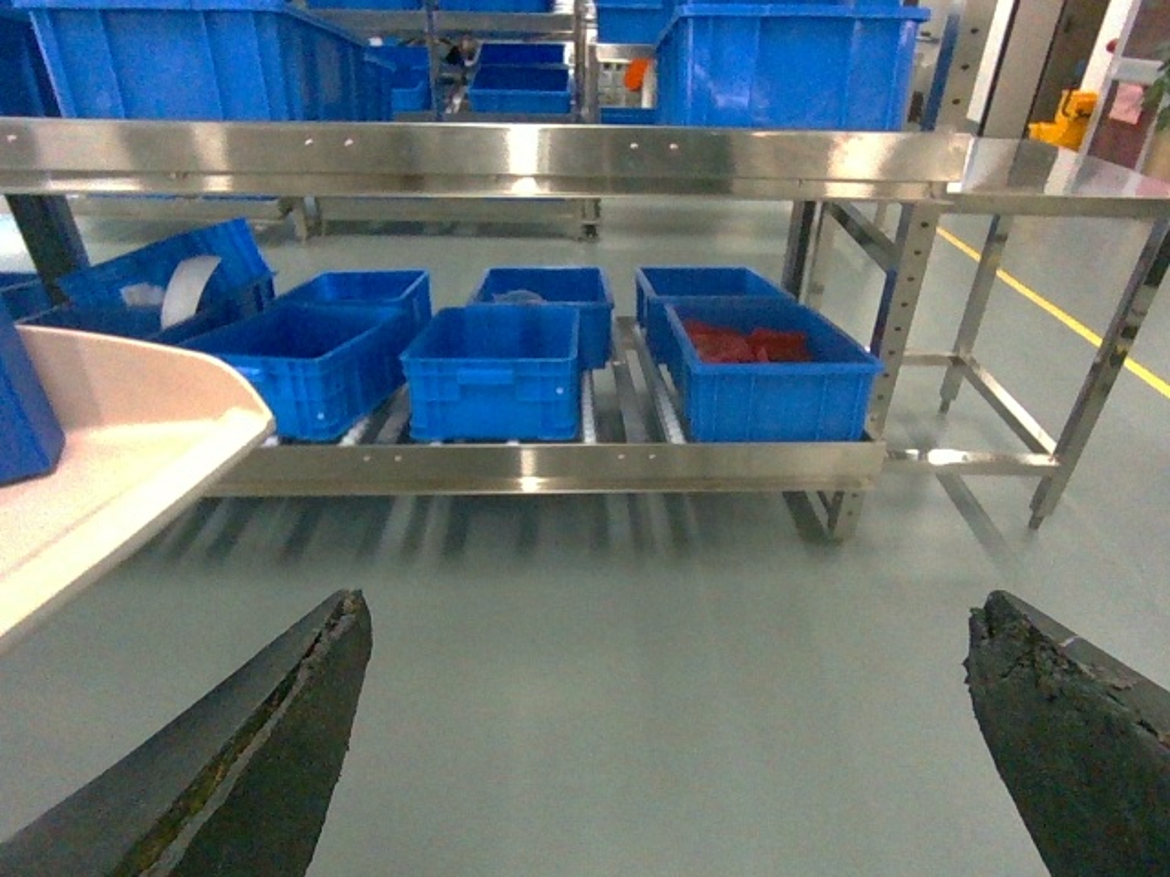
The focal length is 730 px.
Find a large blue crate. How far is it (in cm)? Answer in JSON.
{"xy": [494, 373], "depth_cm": 131.1}
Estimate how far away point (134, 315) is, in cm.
162.5
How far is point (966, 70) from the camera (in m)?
1.137
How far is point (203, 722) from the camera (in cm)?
7.3
